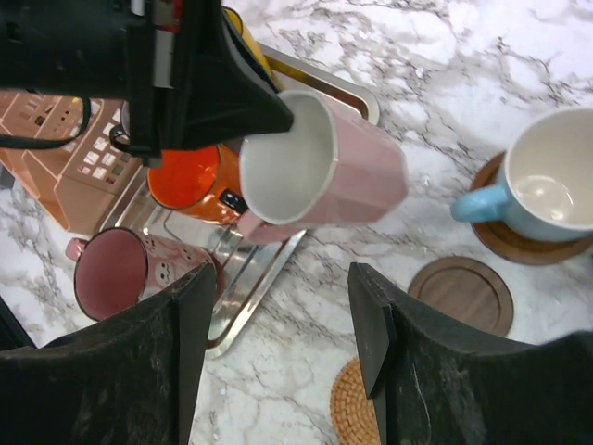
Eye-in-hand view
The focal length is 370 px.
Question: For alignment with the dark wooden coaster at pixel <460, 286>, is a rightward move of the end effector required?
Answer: yes

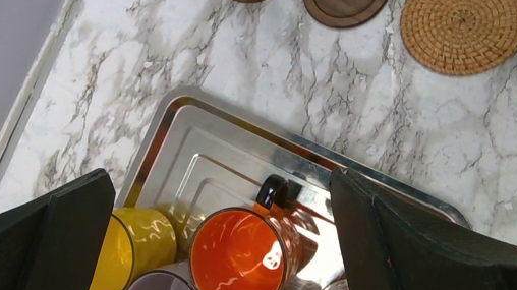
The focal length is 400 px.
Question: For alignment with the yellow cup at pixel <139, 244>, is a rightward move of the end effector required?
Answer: no

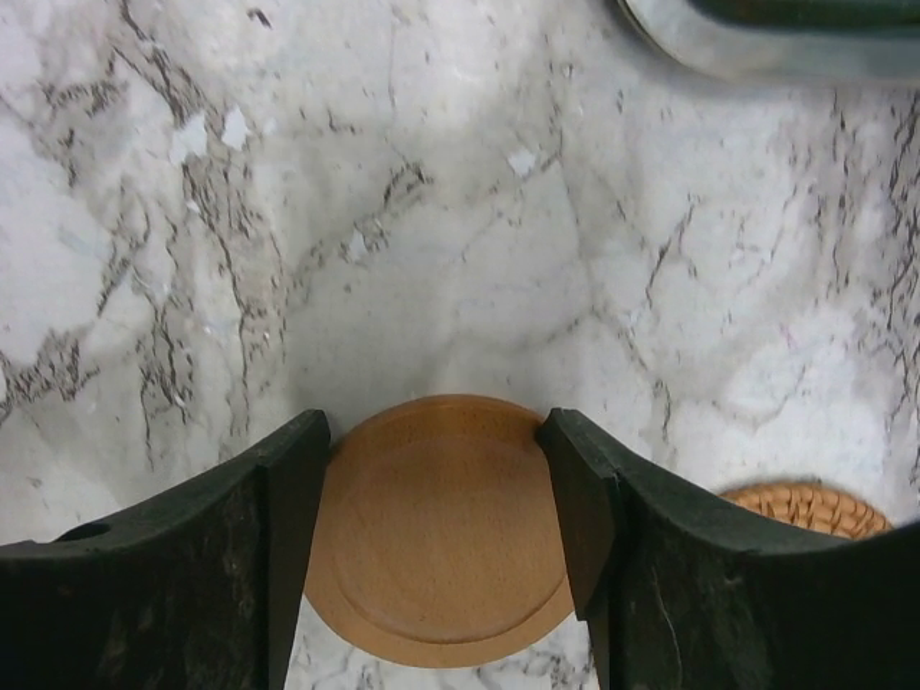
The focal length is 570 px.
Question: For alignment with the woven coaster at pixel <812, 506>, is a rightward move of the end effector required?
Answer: yes

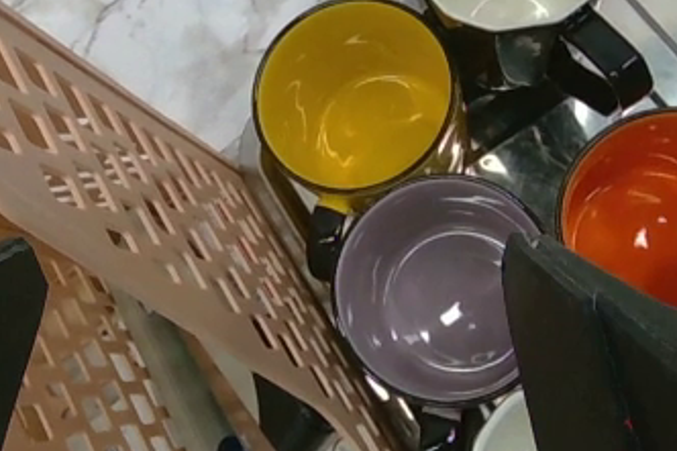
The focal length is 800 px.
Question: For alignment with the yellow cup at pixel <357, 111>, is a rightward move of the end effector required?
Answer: yes

